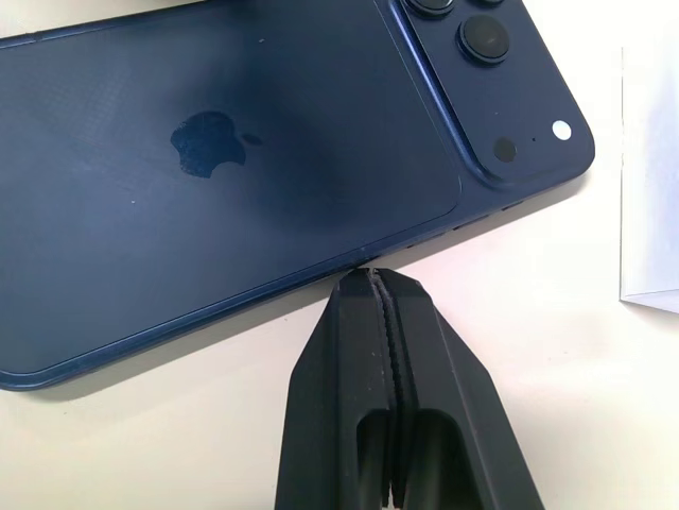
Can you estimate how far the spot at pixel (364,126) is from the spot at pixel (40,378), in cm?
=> 8.9 cm
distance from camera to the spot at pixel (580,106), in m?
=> 0.122 m
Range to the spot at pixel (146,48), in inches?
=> 3.9 in
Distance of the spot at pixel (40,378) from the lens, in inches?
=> 3.2 in
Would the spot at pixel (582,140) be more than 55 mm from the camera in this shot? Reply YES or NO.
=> YES
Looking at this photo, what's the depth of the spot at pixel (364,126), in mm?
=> 103 mm
